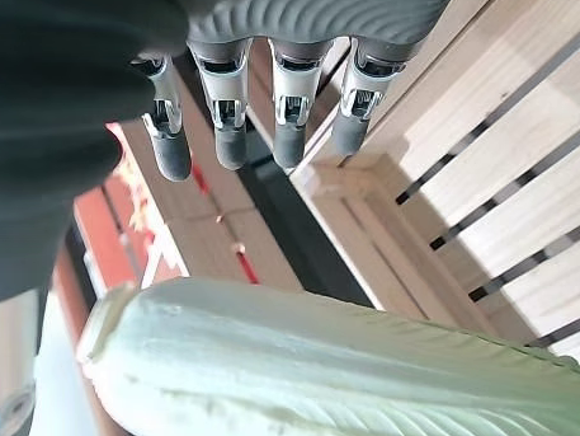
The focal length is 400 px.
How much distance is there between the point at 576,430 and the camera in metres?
0.091

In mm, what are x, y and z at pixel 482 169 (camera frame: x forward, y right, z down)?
(536, 242, -59)

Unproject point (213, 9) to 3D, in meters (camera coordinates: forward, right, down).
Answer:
(0.068, -0.012, -0.033)

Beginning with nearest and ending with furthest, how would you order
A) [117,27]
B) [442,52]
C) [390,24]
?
1. [117,27]
2. [390,24]
3. [442,52]

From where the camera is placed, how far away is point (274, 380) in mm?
95

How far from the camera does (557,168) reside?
0.482 metres

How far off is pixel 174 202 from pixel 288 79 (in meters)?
0.368

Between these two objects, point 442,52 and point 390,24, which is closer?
point 390,24

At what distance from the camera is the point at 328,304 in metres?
0.110

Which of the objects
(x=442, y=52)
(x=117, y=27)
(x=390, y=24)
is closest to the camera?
(x=117, y=27)

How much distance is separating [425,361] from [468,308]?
0.478 meters

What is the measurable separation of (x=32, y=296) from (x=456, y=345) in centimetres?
10.0

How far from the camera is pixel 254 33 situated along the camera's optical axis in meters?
0.085

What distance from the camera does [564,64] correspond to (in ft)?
1.572

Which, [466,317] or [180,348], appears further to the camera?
[466,317]

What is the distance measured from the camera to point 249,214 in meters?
0.533

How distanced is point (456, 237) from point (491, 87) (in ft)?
0.602

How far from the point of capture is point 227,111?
152 millimetres

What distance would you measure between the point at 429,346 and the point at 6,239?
97 mm

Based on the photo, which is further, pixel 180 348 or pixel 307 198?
pixel 307 198

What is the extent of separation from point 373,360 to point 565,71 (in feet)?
1.666

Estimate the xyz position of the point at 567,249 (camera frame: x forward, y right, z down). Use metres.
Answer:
(0.472, 0.310, 0.037)

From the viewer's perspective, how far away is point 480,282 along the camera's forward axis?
0.534 meters
